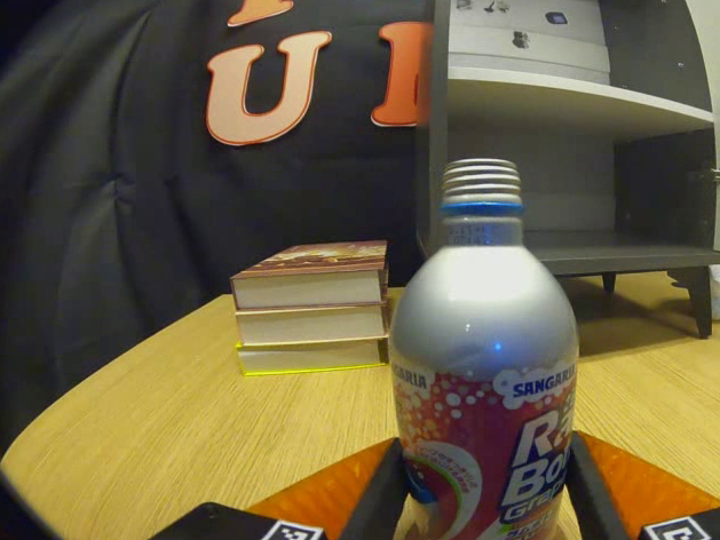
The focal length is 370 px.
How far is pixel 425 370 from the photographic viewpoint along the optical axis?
92 millimetres

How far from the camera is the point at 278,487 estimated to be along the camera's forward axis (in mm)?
218

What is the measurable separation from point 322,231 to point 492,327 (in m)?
0.726

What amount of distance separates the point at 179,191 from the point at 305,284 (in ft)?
2.071

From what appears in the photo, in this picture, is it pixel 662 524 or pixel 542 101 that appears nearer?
pixel 662 524

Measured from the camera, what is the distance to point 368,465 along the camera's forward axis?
116 mm

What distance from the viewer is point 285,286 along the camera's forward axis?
0.408 m

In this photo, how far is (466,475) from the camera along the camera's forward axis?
0.088 m

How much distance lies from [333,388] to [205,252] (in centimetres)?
62.8

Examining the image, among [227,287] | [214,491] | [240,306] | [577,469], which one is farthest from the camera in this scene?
[227,287]

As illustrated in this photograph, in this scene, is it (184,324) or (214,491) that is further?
(184,324)

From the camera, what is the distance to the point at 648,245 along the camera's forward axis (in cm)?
33.3

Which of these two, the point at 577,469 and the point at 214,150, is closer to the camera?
the point at 577,469

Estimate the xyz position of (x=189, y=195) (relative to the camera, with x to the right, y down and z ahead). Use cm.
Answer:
(-43.7, -20.2, 82.6)

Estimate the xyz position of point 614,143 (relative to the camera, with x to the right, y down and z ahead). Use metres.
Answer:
(0.415, -0.259, 0.481)

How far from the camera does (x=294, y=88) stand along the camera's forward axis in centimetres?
74.2

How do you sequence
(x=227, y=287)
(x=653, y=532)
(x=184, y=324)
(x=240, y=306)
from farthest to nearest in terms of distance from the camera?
(x=227, y=287), (x=184, y=324), (x=240, y=306), (x=653, y=532)

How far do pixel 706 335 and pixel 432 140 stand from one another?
427 millimetres

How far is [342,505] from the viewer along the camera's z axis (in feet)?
0.296

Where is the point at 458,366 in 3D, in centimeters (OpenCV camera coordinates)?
(2.3, 2.7, 8.5)

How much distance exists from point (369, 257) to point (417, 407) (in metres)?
0.350

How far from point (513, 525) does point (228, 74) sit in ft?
3.297

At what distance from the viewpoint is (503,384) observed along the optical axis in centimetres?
8.1
